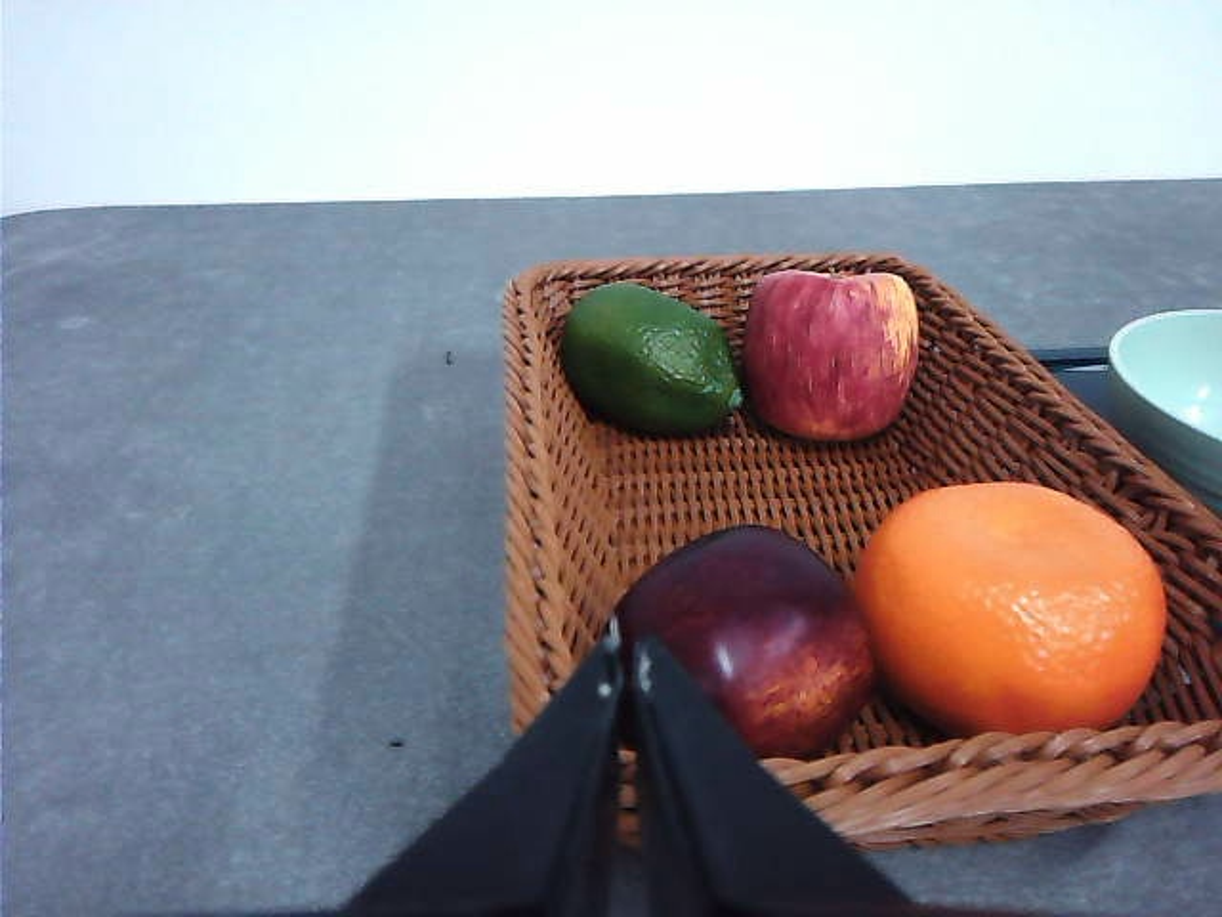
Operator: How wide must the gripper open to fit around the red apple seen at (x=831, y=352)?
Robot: 68 millimetres
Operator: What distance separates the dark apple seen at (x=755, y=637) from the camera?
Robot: 196 millimetres
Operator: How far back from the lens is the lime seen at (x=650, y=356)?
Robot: 344 millimetres
